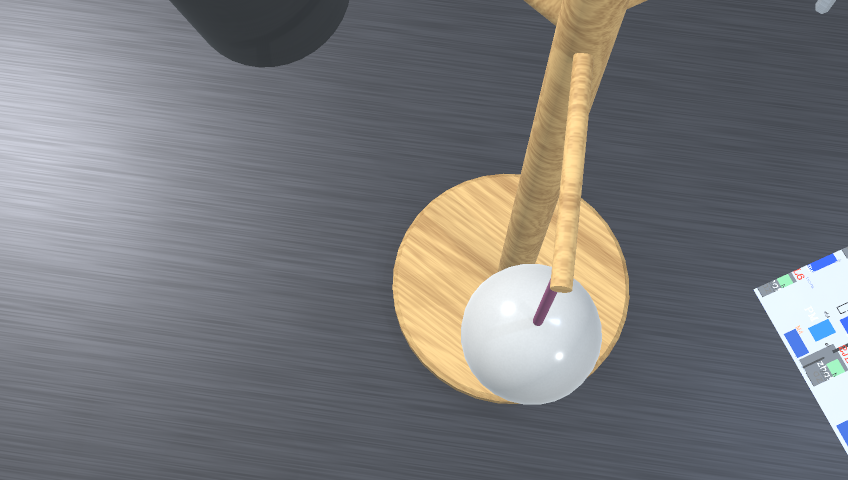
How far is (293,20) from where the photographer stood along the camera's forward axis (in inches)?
15.71

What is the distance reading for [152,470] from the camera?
1.990ft

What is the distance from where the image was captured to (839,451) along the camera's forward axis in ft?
1.999

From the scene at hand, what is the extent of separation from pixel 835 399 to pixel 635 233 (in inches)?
6.27

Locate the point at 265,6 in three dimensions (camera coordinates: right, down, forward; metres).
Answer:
(-0.060, -0.088, 0.378)

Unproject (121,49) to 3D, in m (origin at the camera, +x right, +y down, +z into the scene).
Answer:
(-0.210, -0.133, 0.696)

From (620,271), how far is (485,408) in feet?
0.397

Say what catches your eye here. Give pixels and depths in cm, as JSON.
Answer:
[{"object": "ball", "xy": [524, 345], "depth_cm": 37.8}]

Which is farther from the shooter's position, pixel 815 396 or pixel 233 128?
pixel 233 128

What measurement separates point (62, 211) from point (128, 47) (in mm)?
125

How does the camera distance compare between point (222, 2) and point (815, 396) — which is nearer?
point (222, 2)

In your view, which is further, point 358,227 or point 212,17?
point 358,227

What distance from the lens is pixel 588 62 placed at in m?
0.327

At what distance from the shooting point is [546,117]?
382mm

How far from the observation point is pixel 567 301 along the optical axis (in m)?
0.384

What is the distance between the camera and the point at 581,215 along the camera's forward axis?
642 mm

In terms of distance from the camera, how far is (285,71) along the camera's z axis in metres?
0.690

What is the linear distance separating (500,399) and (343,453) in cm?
10.1
